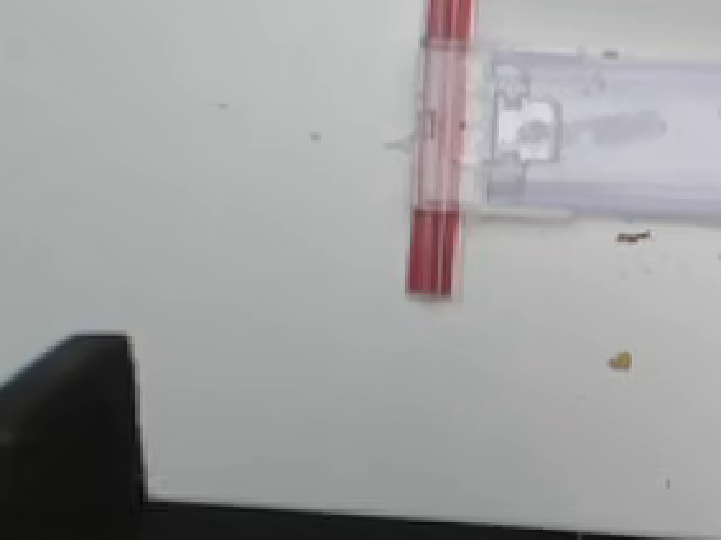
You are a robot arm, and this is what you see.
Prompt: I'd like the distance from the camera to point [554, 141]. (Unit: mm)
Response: 278 mm

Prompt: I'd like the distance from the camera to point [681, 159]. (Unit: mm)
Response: 274 mm

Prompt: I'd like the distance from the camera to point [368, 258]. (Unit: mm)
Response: 285 mm

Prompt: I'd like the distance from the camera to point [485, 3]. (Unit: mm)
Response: 281 mm

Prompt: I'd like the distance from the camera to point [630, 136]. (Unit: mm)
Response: 276 mm

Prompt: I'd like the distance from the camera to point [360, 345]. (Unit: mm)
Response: 285 mm

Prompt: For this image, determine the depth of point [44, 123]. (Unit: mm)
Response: 296 mm

